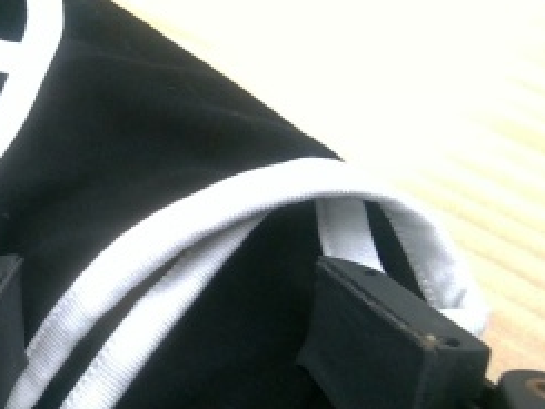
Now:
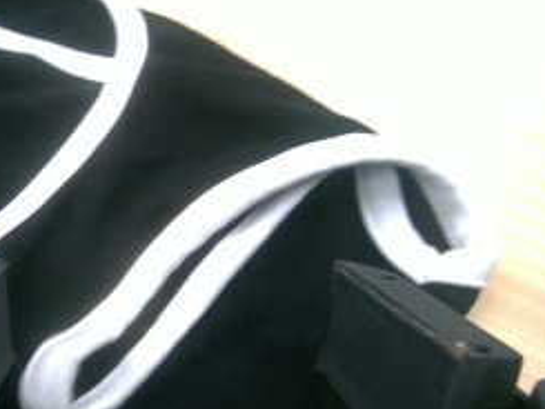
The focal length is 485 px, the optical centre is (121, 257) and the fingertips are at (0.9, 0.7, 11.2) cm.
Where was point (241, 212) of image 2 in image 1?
[184, 247]
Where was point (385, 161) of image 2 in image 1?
[352, 192]
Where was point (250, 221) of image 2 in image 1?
[193, 258]
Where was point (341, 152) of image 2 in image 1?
[302, 179]
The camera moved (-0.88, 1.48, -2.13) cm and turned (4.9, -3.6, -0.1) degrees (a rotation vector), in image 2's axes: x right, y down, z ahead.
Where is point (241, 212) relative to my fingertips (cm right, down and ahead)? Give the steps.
Match in image 1: (184, 247)
Lens distortion: small
Corrected for the turn = (184, 247) rotated by (-4.9, 3.6, 0.1) degrees = (215, 289)
Disparity in y = 289 - 212 = 77 px
Pixels from centre = 289 - 257 = 32 px
Depth = (focal length × move down - pixels from centre × move ahead) / disparity = (485 × 1.48 - 32 × (-2.13)) / 77 = (717.8 - (-68.16)) / 77 = 785.96 / 77 = 10.2 cm
Right of the camera = (x - centre x) × depth / focal length = (241 - 121) × 10.2 / 485 = 2.5 cm
Down from the camera = (y - centre y) × depth / focal length = (212 - 257) × 10.2 / 485 = -0.9 cm
Offset = (right, down, depth) - fingertips = (2.5, -0.9, 10.2) - (0.9, 0.7, 11.2) = (1.6, -1.6, -1.0) cm
Between the fingers? no
